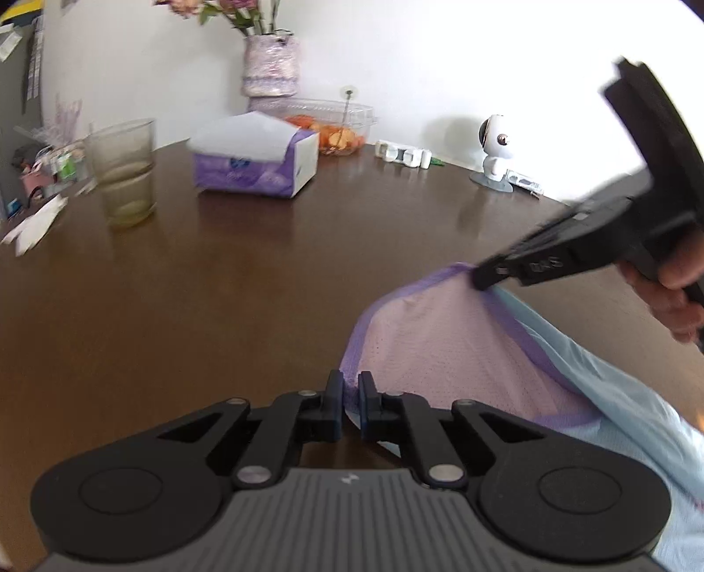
- camera to the spot at pixel column 517, row 213 distance pls
Don't use digits.
- forty-three centimetres
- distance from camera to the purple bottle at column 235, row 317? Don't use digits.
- purple bottle not visible
- Would you say the light blue garment at column 616, row 396 sits under 7.9 centimetres away from the camera? (yes/no)
- no
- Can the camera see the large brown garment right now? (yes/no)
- no
- From the camera, how far is the purple tissue box? Don't use digits.
- thirty-three centimetres
